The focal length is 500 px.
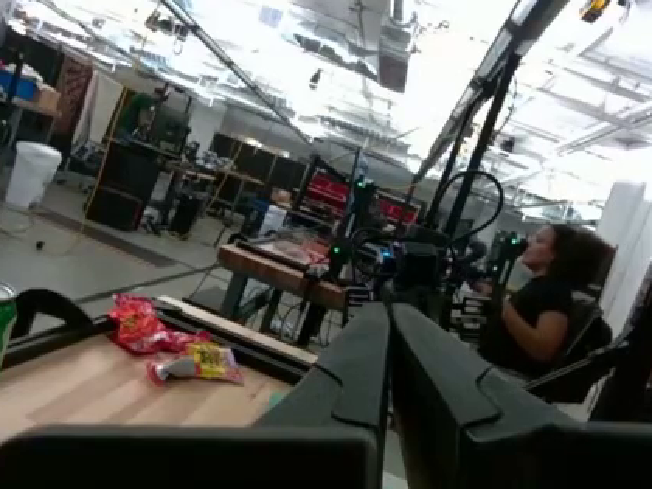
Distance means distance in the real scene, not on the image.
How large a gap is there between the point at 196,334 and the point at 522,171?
4.983m

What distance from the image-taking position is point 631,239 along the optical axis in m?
4.198

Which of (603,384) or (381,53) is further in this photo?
(381,53)

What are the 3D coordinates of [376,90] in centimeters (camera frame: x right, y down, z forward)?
(55.3, -167.4, 545.3)

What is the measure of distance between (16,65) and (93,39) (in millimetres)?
1390

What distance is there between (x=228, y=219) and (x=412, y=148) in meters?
2.352

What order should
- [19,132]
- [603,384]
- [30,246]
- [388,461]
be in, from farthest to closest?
[19,132] > [30,246] > [603,384] > [388,461]

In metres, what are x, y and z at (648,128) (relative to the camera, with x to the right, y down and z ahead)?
(2.859, -1.034, 4.312)

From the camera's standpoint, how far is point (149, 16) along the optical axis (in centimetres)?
541.5

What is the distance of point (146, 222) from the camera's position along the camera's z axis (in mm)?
5924

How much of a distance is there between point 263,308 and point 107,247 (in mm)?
2478

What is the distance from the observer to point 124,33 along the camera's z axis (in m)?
5.555

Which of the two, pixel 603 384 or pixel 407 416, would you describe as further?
pixel 603 384

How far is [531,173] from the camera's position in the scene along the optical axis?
5.077 m

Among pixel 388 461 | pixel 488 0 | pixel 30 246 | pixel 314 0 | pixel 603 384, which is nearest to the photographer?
pixel 388 461

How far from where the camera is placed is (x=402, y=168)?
18.353 feet

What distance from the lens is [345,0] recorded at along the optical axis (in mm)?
4508

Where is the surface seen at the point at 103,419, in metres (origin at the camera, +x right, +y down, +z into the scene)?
(-0.220, 0.173, 0.505)

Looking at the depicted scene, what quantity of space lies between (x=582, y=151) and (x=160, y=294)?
13.701ft

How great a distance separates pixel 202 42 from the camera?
5559mm

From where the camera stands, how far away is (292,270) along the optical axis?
191.7cm

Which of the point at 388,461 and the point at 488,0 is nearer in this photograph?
the point at 388,461

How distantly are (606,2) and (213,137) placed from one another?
4176 mm
